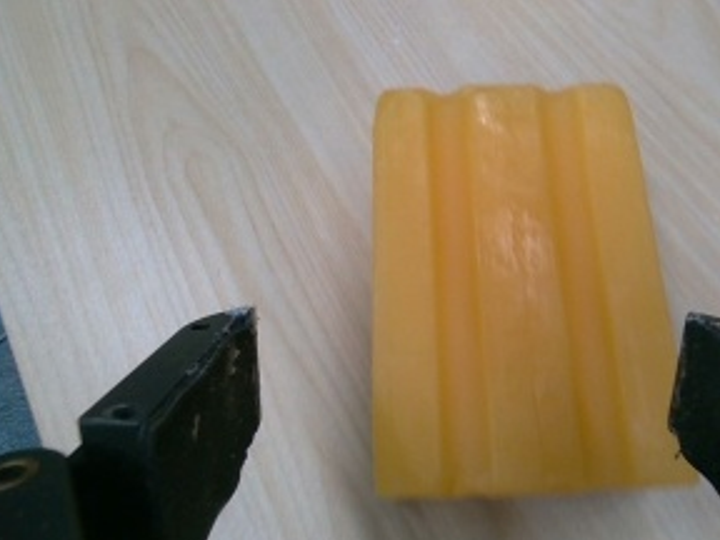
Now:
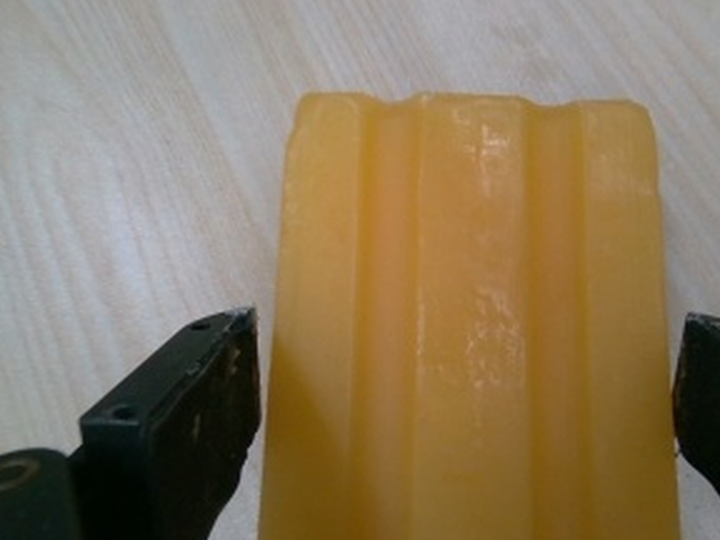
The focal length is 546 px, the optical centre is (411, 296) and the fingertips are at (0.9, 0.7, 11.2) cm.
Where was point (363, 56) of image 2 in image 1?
[410, 81]
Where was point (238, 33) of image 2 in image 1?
[316, 70]
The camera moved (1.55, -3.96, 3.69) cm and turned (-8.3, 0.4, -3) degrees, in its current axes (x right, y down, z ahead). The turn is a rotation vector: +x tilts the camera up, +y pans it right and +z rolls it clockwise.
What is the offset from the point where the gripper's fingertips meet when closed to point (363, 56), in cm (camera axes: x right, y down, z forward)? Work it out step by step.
Same point in image 1: (410, 81)
Lens distortion: small
Corrected for the turn = (410, 81) rotated by (8.3, -0.4, 3) degrees = (420, -16)
Disparity in y = -16 − 56 = -72 px
Pixels from centre = -16 − 296 = -312 px
Depth = (focal length × move down − pixels from centre × move ahead) ÷ disparity = (546 × (-3.96) − (-312) × 3.69) ÷ (-72) = (-2162.16 − (-1151.28)) ÷ (-72) = -1010.88 ÷ (-72) = 14.0 cm
Right of the camera = (x − centre x) × depth ÷ focal length = (363 − 411) × 14.0 ÷ 546 = -1.2 cm
Down from the camera = (y − centre y) × depth ÷ focal length = (56 − 296) × 14.0 ÷ 546 = -6.2 cm
From the fingertips = (right, down, depth) − fingertips = (-1.2, -6.2, 14.0) − (0.9, 0.7, 11.2) = (-2.1, -6.9, 2.8) cm
Between the fingers? no
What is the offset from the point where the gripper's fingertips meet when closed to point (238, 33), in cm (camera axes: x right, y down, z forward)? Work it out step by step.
Same point in image 1: (316, 70)
Lens distortion: small
Corrected for the turn = (316, 70) rotated by (8.3, -0.4, 3) degrees = (320, -35)
Disparity in x = 320 − 238 = 82 px
Pixels from centre = 320 − 411 = -91 px
Depth = (focal length × move right − pixels from centre × move ahead) ÷ disparity = (546 × 1.55 − (-91) × 3.69) ÷ 82 = (846.3 − (-335.79)) ÷ 82 = 1182.09 ÷ 82 = 14.4 cm
Right of the camera = (x − centre x) × depth ÷ focal length = (238 − 411) × 14.4 ÷ 546 = -4.6 cm
Down from the camera = (y − centre y) × depth ÷ focal length = (33 − 296) × 14.4 ÷ 546 = -6.9 cm
From the fingertips = (right, down, depth) − fingertips = (-4.6, -6.9, 14.4) − (0.9, 0.7, 11.2) = (-5.5, -7.6, 3.2) cm
Between the fingers? no
